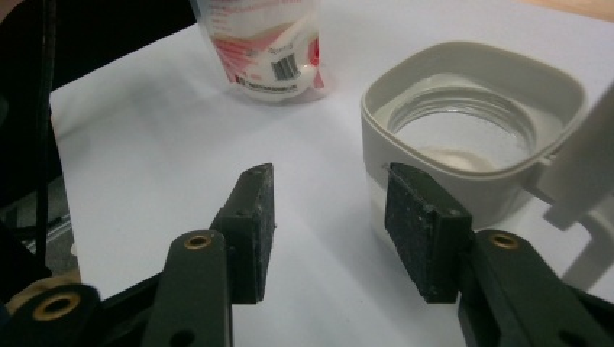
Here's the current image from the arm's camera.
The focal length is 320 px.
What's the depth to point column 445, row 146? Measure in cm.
roughly 24.4 centimetres
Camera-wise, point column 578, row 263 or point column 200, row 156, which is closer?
point column 578, row 263
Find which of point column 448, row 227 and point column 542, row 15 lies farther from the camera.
point column 542, row 15
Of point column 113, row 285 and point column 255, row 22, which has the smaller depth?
point column 113, row 285
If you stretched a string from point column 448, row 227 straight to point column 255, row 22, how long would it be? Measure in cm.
roughly 24.8 centimetres
